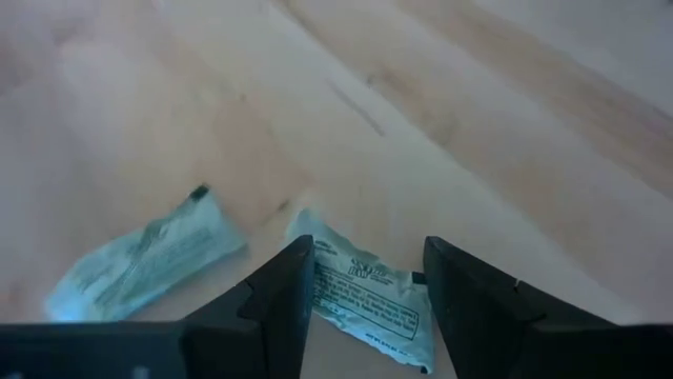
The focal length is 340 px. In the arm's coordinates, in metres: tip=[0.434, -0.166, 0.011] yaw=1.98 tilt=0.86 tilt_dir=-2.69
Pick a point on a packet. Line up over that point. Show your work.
Packet: pixel (120, 277)
Where the gripper would land: (370, 252)
Offset right in the picture ≈ -0.075 m
Offset up in the picture ≈ -0.010 m
Picture right, in the arm's axes = (cos(yaw), sin(yaw)) = (cos(1.98), sin(1.98)) = (-0.398, 0.917)
Picture up, in the arm's axes = (-sin(yaw), cos(yaw)) = (-0.917, -0.398)
Move = offset right × picture right + offset up × picture up = -0.075 × (-0.398, 0.917) + (-0.010) × (-0.917, -0.398) = (0.039, -0.065) m
Target = tip + move = (0.434, -0.166) + (0.039, -0.065) = (0.473, -0.231) m
Length of the move = √(0.039² + (-0.065)²) = 0.076 m
Lined up before moving (within 0.02 m)? 0.076 ≥ 0.02, so no
